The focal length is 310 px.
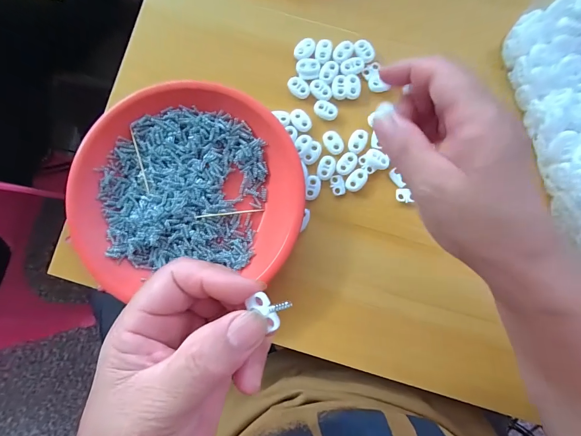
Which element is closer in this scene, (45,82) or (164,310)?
(164,310)

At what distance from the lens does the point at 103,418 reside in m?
0.128

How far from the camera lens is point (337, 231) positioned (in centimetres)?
28.0

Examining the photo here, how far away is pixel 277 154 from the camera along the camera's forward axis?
0.878ft

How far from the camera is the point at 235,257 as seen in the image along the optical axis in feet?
0.874

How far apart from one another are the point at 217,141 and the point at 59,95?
1.712 feet

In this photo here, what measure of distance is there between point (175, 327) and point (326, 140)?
203 mm

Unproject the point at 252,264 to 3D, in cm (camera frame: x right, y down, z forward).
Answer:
(-3.3, 4.0, 26.5)

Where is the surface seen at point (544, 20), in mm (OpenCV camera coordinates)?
(214, -166, 261)

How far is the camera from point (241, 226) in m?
0.277

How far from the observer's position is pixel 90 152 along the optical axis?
262mm

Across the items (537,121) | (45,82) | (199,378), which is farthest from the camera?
(45,82)

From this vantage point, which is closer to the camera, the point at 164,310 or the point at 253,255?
the point at 164,310

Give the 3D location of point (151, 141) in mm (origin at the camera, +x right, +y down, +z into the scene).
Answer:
(-124, -68, 274)

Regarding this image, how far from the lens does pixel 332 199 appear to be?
0.280 metres

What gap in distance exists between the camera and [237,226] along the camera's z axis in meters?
0.276

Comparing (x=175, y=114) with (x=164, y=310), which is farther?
(x=175, y=114)

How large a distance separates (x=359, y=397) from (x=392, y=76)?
251mm

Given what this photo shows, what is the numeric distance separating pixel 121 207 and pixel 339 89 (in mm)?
223

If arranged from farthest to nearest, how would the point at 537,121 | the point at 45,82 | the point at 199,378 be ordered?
the point at 45,82 > the point at 537,121 > the point at 199,378

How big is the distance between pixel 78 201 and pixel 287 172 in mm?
178

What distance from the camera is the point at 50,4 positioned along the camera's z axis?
1.771ft

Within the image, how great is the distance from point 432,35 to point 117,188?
18.32 inches
